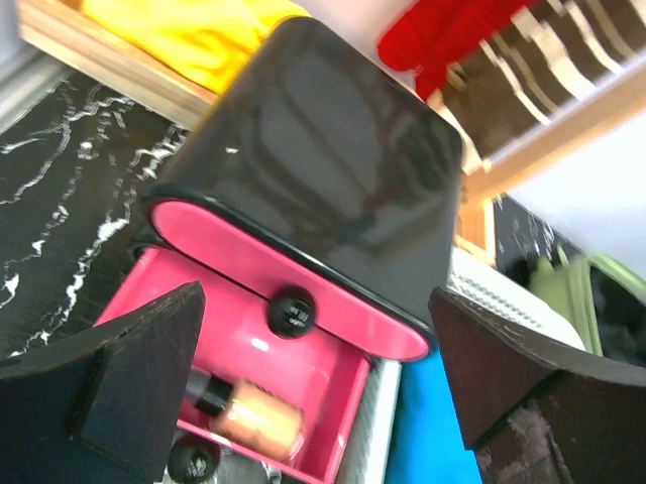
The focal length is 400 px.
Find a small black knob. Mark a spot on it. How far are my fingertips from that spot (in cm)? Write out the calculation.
Where the fingertips would meet: pixel (319, 296), depth ≈ 14.9 cm
Small black knob: pixel (290, 310), depth ≈ 21.4 cm
Forward = object depth − fingertip depth = 21.4 − 14.9 = 6.5 cm
Right of the fingertips ≈ -1.7 cm
Down from the fingertips ≈ 1.6 cm
Distance = √(forward² + right² + down²) = √(6.5² + (-1.7)² + 1.6²) = 6.9 cm
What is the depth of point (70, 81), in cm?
37.0
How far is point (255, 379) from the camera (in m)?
0.275
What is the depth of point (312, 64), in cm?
26.6
